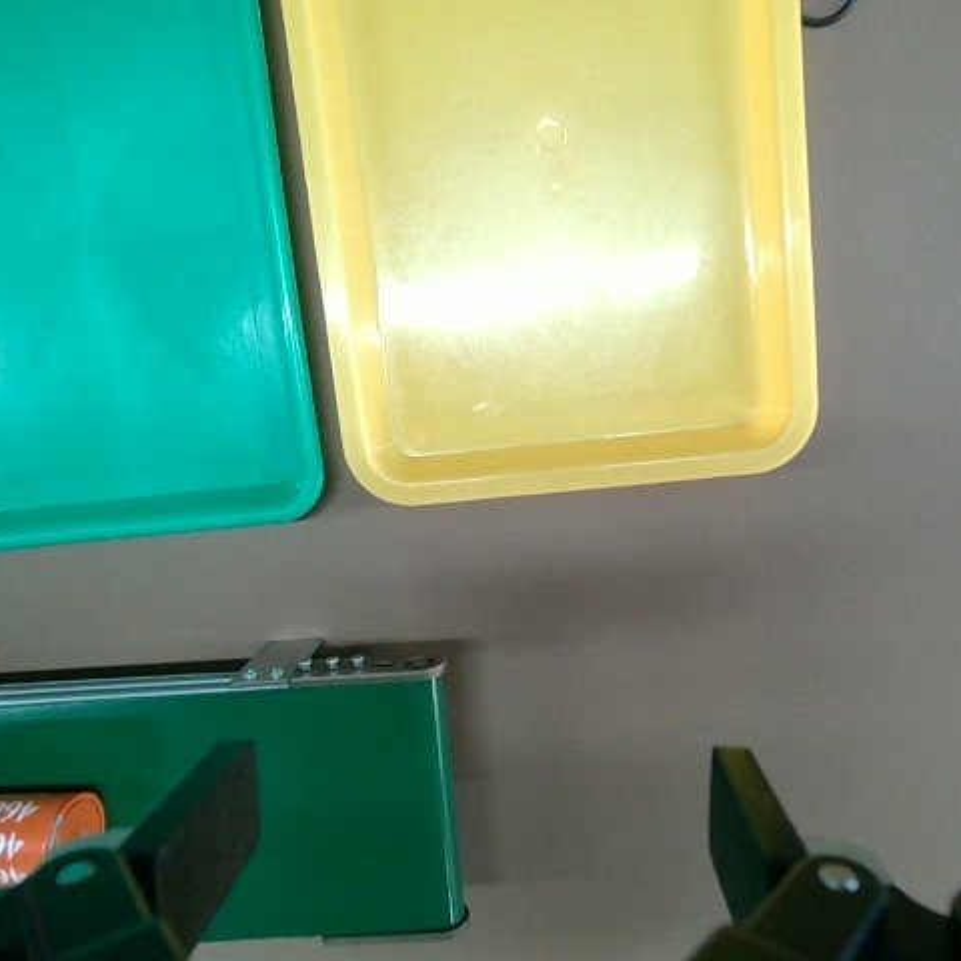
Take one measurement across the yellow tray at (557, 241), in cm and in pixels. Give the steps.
True size ≈ 26.5 cm
Edge pixels: (317, 255), (809, 227)
Apparent size = √((809 − 317)² + (255 − 227)²) = 493 px
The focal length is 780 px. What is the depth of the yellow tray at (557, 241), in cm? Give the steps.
Depth = focal length × true size ÷ apparent size = 780 × 26.5 ÷ 493 = 41.9 cm
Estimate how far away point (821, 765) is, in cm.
48.4
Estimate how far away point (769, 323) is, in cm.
43.6
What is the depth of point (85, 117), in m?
0.433
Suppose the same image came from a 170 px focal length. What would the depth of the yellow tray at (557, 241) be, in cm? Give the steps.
Depth = focal length × true size ÷ apparent size = 170 × 26.5 ÷ 493 = 9.1 cm
